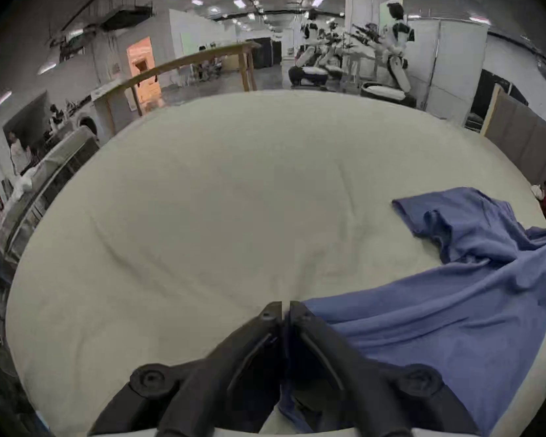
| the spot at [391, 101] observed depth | 161cm. |
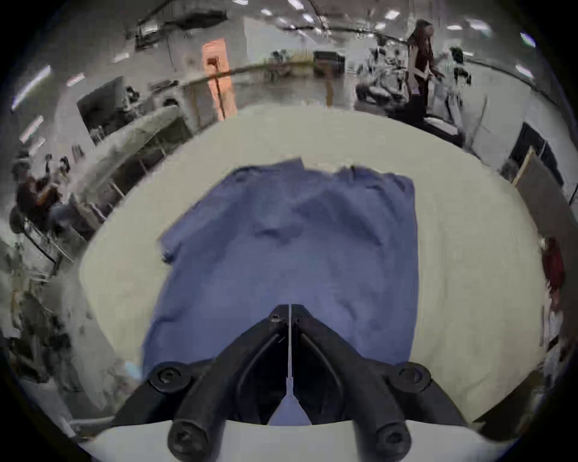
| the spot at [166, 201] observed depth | 34cm. |
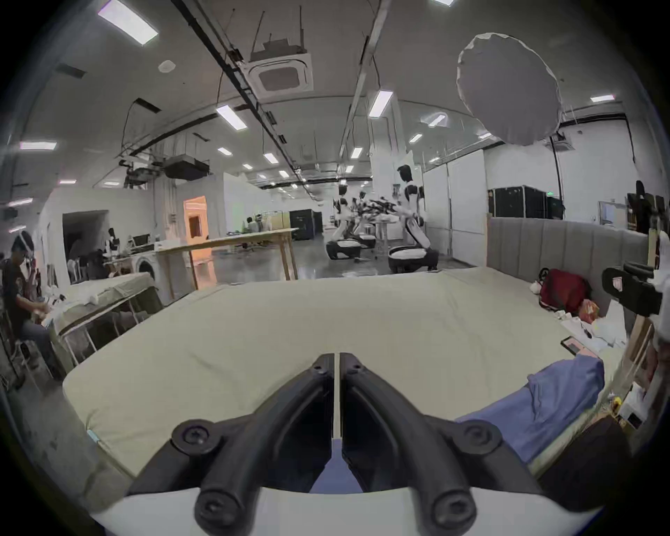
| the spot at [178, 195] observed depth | 585cm. |
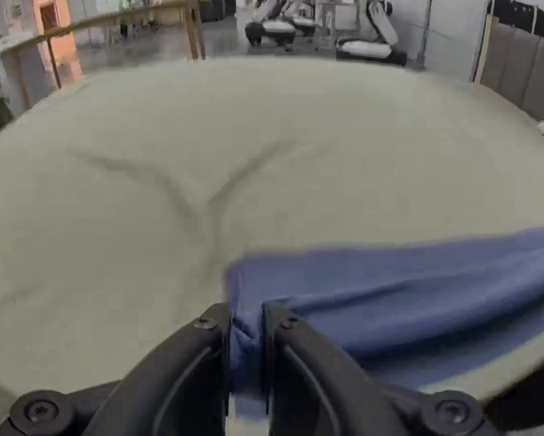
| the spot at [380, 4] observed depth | 188cm. |
